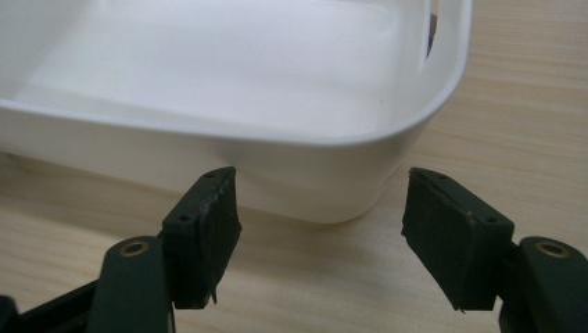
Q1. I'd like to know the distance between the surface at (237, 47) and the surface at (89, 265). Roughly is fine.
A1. 17cm

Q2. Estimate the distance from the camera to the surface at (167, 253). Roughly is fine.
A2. 7cm

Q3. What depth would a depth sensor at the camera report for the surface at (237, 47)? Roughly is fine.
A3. 22cm

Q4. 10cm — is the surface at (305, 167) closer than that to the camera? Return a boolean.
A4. true

